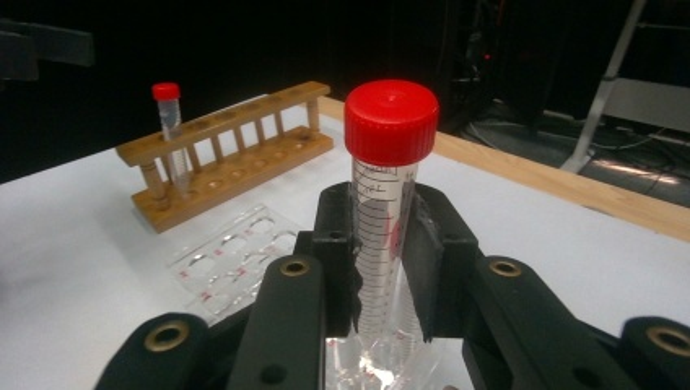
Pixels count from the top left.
Tell me how wide the wooden tube rack is. Roughly is fine.
Answer:
Approx. 88 millimeters
How much distance separates the camera from the wooden tube rack? Roughly is fine.
Answer:
Approx. 417 millimeters
